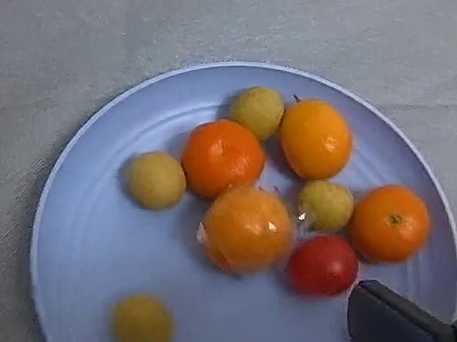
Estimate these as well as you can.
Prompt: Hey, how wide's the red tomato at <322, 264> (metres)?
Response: Close to 0.033m.

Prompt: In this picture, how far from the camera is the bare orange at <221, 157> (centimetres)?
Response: I'd estimate 26.2cm.

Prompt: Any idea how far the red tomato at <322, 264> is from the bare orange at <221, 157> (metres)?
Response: I get 0.066m.

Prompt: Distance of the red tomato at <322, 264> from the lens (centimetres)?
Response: It's 24.1cm away.

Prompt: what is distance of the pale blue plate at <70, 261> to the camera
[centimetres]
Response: Looks like 25.2cm.

